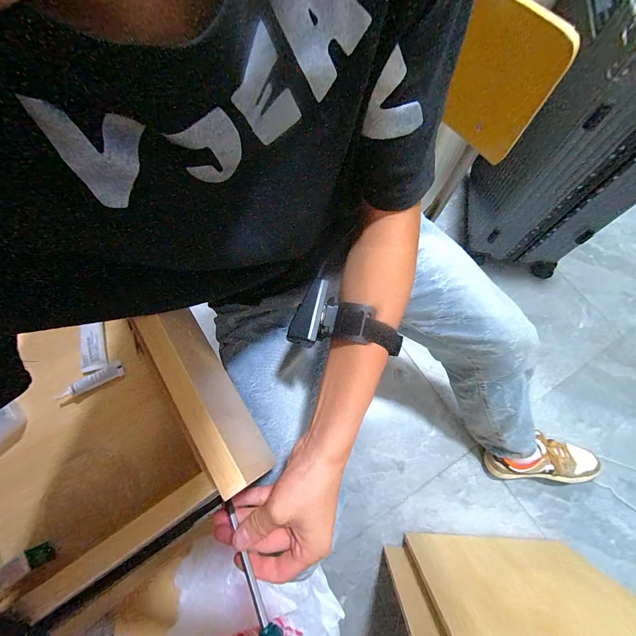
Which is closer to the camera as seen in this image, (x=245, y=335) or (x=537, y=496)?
(x=245, y=335)

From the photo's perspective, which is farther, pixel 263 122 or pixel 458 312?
pixel 458 312

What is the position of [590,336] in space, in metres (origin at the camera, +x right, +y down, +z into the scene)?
(0.835, 0.058, 0.939)

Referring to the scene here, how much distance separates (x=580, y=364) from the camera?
3.012 feet

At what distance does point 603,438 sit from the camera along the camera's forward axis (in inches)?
32.94

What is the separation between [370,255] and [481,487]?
0.840 meters

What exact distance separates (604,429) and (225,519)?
3.454 feet

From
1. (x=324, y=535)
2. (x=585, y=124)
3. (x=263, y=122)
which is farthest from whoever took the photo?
(x=585, y=124)

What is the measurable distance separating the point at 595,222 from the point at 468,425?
0.589 metres

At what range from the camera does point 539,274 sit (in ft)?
3.190

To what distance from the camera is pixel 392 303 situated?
0.286 metres

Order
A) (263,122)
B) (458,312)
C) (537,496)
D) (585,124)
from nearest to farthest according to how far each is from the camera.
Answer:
(263,122) < (458,312) < (585,124) < (537,496)

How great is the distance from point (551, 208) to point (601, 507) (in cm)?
76.7

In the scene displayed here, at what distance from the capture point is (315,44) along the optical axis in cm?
16.7

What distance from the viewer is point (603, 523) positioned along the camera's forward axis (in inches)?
30.37

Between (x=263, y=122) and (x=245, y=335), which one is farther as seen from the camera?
(x=245, y=335)

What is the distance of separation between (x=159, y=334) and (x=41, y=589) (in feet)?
0.609

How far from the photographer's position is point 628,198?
2.243 feet

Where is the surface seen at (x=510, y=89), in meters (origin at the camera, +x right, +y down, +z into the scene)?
(0.238, -0.283, 0.378)

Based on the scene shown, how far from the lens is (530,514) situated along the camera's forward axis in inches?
31.44

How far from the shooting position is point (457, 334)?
519 mm

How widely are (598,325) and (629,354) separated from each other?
0.110 meters

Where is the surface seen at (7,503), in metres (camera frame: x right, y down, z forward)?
(-0.299, 0.179, 0.295)
